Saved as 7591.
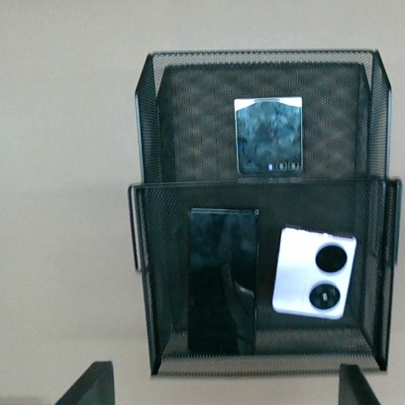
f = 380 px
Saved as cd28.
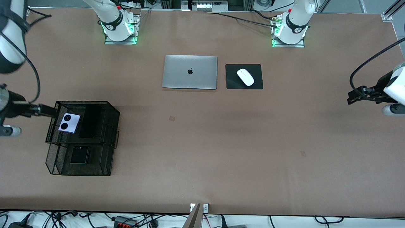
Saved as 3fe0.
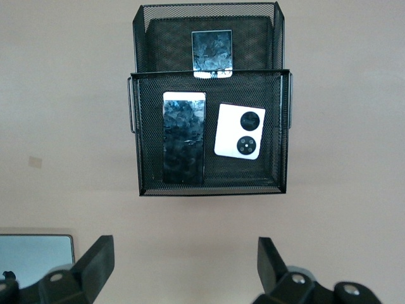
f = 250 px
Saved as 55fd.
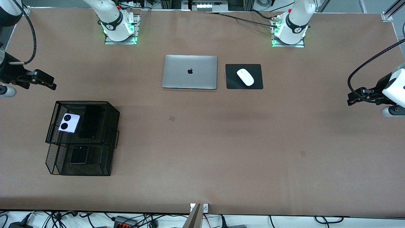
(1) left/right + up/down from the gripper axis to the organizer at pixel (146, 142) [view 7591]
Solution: Go 9.8 centimeters left and 12.5 centimeters up.
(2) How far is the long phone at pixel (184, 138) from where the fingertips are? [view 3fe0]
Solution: Around 27.0 centimeters to the long phone at pixel (184, 138).
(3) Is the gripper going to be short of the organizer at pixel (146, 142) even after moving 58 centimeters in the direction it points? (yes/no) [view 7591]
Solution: no
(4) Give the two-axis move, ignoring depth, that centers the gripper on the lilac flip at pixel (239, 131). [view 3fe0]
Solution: Approximately 7.1 centimeters right and 6.7 centimeters up.
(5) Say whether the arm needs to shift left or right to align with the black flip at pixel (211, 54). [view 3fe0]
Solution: Going by the photo, right.
